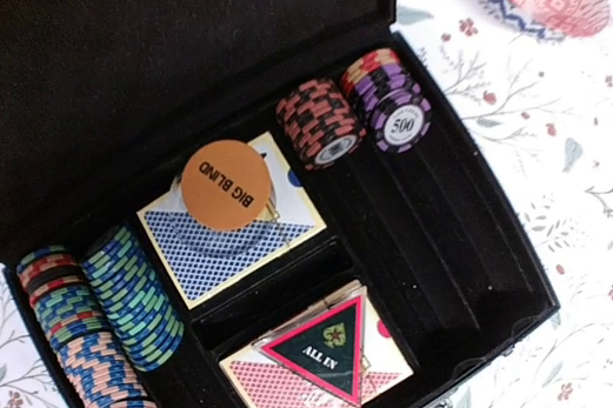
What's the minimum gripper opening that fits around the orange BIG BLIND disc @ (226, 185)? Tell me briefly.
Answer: About 48 mm across.
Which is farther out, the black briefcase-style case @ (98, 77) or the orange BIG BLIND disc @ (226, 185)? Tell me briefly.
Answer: the orange BIG BLIND disc
